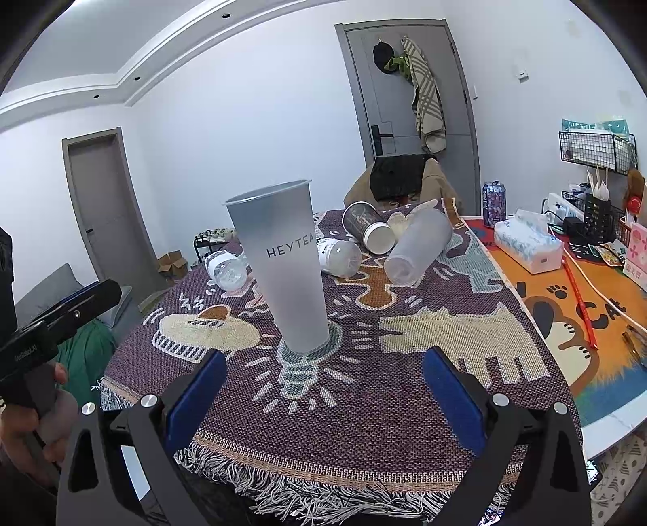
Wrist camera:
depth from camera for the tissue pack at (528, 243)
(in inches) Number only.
12.5
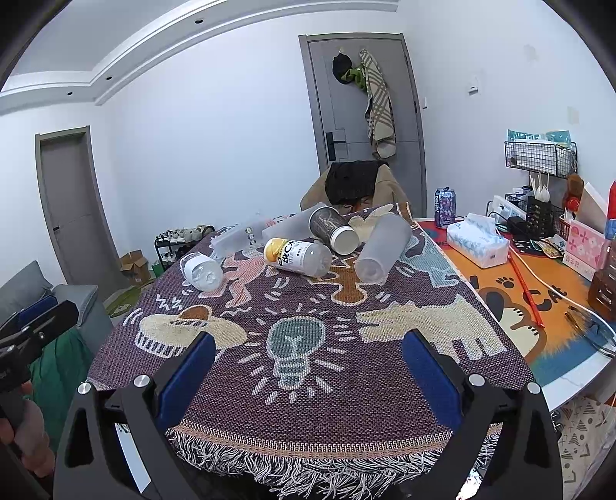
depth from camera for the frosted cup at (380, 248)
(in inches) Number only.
15.9
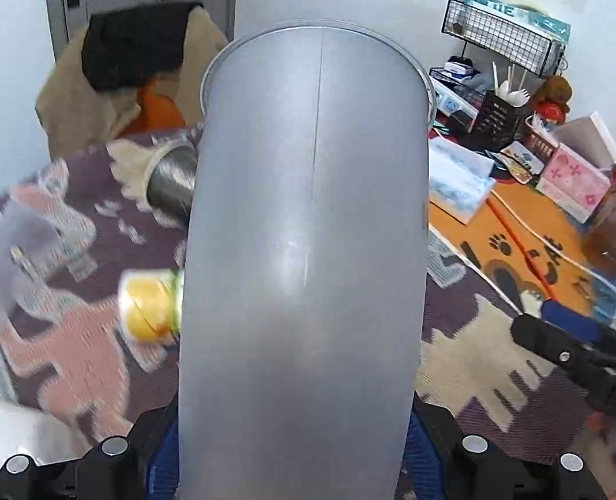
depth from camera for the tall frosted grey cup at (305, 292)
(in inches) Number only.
3.2
